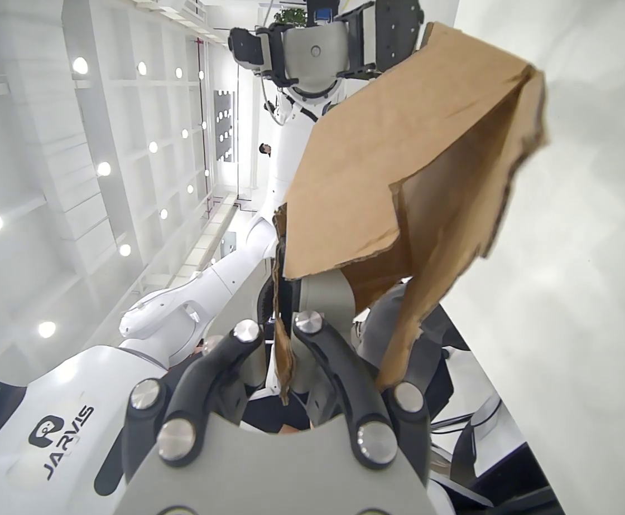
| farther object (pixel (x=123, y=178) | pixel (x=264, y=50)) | pixel (x=123, y=178) |
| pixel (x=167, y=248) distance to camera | 565 cm |
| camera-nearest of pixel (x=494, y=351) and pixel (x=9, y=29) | pixel (x=494, y=351) |
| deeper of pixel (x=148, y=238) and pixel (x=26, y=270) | pixel (x=148, y=238) |
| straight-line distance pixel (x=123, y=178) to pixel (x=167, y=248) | 183 cm |
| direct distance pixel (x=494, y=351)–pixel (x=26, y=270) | 506 cm |
